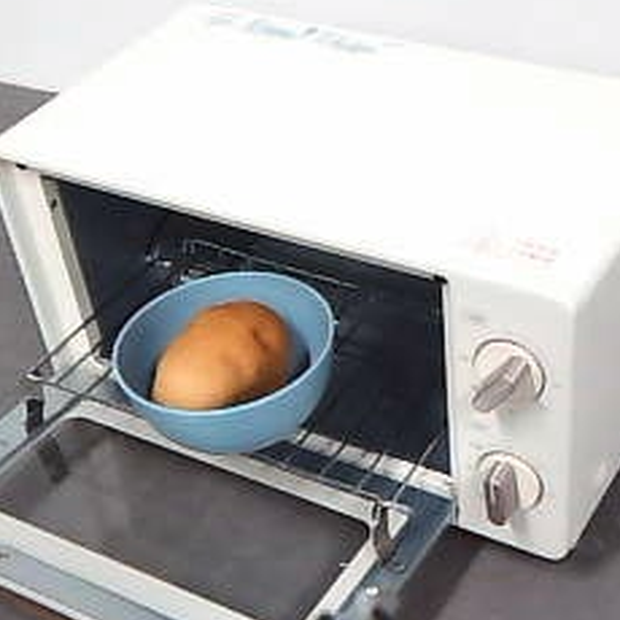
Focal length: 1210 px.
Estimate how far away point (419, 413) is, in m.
0.73
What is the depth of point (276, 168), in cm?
64.1
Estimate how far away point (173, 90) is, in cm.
71.5
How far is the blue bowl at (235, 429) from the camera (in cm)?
65.5
